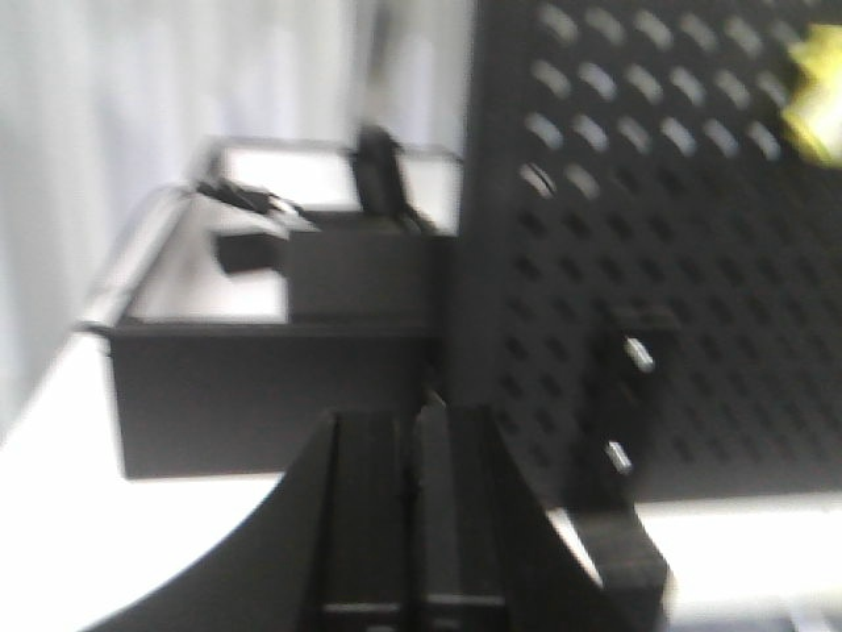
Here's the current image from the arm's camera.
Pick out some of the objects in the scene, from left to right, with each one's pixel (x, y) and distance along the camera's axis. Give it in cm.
- black box: [213, 374]; 26.5 cm
- black perforated panel: [653, 166]; 22.1 cm
- yellow object: [812, 117]; 21.2 cm

